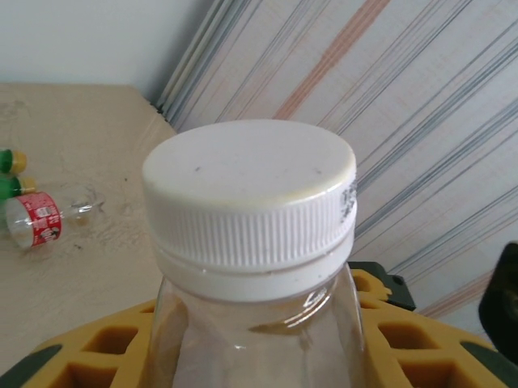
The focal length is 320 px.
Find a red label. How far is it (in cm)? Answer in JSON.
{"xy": [40, 206], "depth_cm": 35.7}
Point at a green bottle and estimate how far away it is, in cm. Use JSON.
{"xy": [13, 161], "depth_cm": 41.1}
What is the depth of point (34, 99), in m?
0.55
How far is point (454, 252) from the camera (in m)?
0.61
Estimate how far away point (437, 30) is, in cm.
53.5
